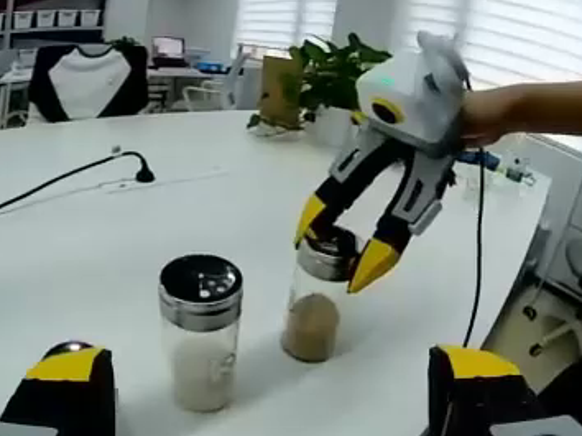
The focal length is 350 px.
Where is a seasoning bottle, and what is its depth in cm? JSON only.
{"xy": [326, 254], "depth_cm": 26.6}
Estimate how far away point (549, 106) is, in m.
0.23
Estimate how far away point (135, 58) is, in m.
1.13
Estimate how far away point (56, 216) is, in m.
0.46
